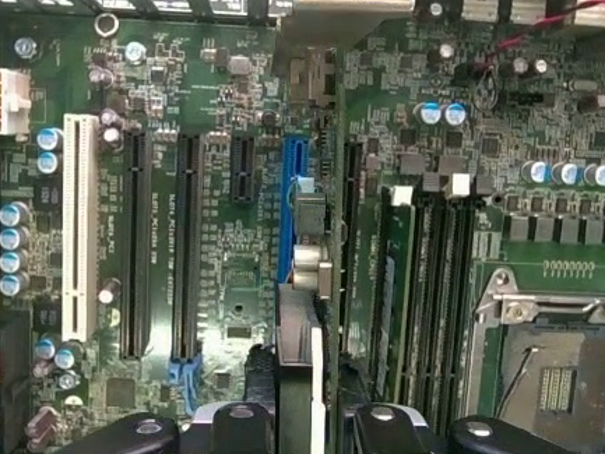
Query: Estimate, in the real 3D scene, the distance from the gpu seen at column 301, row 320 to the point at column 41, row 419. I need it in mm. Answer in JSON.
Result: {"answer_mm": 137}
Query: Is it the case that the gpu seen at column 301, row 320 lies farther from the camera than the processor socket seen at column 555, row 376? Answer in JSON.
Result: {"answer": false}
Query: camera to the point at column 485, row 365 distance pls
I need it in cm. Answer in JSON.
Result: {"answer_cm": 23.6}
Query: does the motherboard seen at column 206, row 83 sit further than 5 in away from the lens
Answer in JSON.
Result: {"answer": true}
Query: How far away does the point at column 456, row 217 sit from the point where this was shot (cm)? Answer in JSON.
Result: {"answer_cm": 22.3}
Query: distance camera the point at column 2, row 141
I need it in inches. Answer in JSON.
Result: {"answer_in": 8.1}
